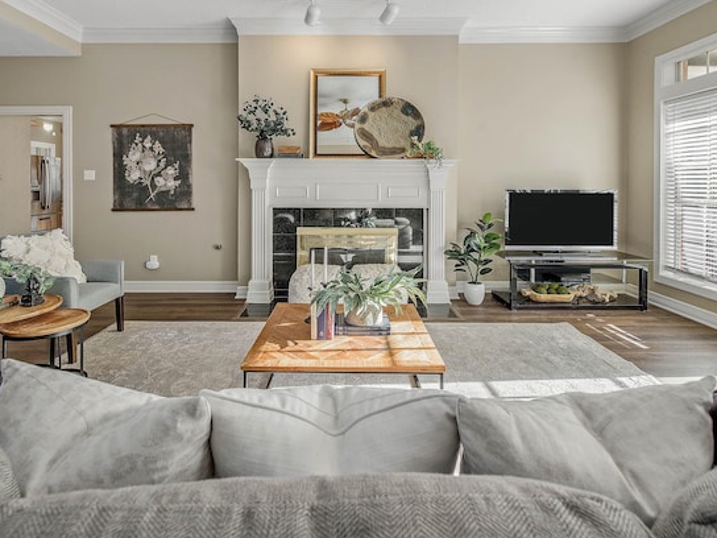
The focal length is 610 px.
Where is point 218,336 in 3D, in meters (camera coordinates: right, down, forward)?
(-1.09, 0.52, 4.72)

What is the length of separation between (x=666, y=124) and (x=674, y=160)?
0.37 m

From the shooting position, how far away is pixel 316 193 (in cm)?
631

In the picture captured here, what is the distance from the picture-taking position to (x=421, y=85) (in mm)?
6358

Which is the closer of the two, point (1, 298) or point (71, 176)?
point (1, 298)

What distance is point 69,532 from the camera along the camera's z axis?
653 millimetres

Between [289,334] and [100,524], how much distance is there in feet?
8.12

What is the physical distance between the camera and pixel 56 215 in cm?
1022

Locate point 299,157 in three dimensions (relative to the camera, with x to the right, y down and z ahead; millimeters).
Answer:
(-597, -1133, 6226)

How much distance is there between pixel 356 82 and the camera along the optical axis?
6.35 meters

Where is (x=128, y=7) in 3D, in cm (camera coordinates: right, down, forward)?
(-218, -248, 577)

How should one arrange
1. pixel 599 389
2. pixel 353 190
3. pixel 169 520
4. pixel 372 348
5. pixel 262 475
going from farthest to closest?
pixel 353 190
pixel 599 389
pixel 372 348
pixel 262 475
pixel 169 520

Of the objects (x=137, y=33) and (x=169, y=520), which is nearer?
(x=169, y=520)

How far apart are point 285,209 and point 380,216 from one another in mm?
985

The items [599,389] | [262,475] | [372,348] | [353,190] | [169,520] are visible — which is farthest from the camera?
[353,190]

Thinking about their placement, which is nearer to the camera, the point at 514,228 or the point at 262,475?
the point at 262,475

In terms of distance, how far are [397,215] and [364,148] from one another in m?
0.77

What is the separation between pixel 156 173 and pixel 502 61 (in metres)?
3.95

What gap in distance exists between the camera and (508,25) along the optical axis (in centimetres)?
642

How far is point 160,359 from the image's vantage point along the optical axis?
408cm

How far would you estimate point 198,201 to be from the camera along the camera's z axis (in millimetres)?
6684

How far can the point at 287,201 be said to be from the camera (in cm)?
631

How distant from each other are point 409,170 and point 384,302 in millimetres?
3426
